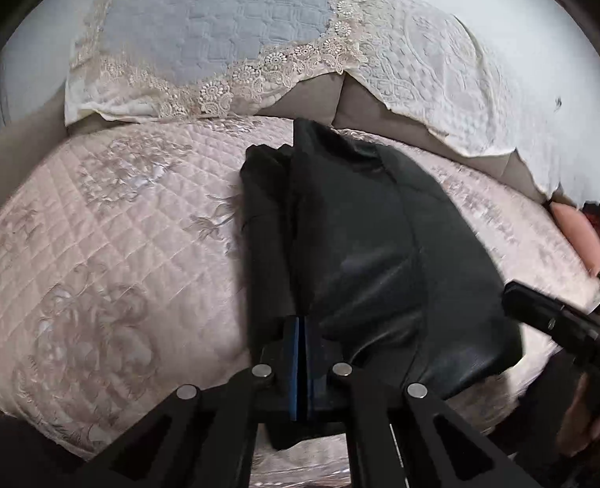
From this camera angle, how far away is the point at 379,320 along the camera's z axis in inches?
4.64

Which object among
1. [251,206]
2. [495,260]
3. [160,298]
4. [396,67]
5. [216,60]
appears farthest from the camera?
[396,67]

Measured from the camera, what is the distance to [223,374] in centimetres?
12.2

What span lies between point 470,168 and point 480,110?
0.207 metres

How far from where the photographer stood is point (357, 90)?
1.680 ft

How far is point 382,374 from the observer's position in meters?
0.104

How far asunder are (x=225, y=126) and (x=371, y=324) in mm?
440

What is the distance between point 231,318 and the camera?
0.149 metres

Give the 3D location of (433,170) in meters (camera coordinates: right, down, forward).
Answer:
(0.312, -0.176, 0.481)

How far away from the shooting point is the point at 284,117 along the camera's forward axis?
1.681 ft

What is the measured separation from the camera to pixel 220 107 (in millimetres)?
430

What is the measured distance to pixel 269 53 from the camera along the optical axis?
0.392m

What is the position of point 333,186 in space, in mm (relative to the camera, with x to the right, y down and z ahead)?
(23, -39, 159)

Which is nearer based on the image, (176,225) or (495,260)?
(176,225)

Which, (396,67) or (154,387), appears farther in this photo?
(396,67)

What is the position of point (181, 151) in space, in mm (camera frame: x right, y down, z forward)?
(-176, -140, 308)

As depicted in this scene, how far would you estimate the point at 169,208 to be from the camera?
0.692ft

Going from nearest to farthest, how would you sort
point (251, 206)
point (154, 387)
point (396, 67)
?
point (154, 387)
point (251, 206)
point (396, 67)

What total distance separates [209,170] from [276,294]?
8.38 inches

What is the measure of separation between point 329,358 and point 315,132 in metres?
0.173

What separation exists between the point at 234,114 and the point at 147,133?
18.9cm

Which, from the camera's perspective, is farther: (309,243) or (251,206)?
(251,206)

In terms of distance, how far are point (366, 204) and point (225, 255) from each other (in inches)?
4.43
